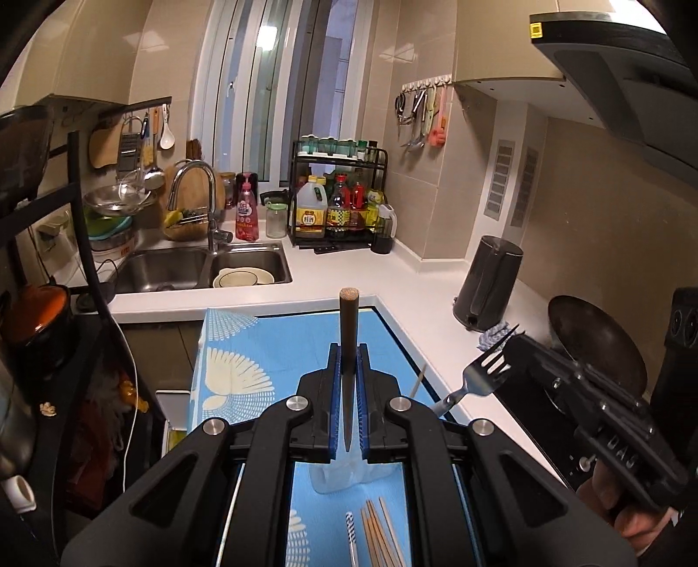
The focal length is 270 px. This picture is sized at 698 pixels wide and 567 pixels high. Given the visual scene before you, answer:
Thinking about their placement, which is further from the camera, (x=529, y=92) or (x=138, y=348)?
(x=138, y=348)

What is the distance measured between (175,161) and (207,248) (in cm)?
41.2

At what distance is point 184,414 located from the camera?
770 mm

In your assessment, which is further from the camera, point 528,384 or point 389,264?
point 389,264

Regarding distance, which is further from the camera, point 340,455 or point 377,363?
point 377,363

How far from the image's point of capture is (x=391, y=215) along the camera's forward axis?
3.321 ft

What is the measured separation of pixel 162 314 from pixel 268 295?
31.2cm

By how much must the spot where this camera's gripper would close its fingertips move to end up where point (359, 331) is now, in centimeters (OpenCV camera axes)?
(2.7, 9.2, 58.0)

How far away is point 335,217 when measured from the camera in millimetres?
1068

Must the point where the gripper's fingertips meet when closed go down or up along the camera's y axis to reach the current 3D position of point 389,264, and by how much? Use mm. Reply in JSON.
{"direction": "up", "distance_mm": 109}

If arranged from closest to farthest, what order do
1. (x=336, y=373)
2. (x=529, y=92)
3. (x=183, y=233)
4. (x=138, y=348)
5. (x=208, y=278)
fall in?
(x=336, y=373) → (x=529, y=92) → (x=138, y=348) → (x=208, y=278) → (x=183, y=233)

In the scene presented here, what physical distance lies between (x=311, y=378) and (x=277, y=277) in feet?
2.865

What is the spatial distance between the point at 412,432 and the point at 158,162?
125.1 centimetres

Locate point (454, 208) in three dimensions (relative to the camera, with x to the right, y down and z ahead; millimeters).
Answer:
(372, -268, 879)

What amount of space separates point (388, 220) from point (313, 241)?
1.025 feet

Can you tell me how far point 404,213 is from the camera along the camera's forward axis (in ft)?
3.354

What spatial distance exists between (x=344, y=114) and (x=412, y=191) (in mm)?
532

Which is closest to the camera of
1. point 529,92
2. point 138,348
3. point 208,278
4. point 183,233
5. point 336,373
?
point 336,373

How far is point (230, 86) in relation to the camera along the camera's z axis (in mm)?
881

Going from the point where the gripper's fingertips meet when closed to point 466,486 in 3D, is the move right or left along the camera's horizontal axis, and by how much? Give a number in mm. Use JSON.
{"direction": "right", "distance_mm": 33}

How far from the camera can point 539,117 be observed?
0.628 meters

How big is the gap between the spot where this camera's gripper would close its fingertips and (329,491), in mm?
362

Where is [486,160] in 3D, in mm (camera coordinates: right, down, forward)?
(498, -452, 815)

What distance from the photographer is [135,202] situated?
739 mm

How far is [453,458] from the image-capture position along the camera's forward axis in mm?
63

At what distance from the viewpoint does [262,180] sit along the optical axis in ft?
3.793

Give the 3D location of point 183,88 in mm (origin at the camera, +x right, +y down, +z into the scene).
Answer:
(-687, -811, 726)
